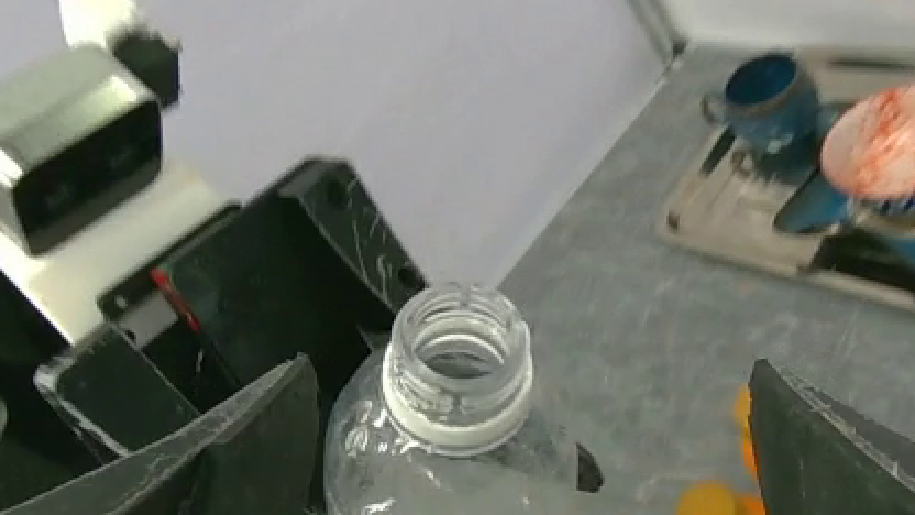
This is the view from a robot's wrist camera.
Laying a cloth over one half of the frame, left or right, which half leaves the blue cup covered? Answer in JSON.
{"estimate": "right"}

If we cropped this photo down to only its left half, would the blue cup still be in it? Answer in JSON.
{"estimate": "no"}

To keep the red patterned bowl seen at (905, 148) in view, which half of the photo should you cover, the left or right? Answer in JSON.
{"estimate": "left"}

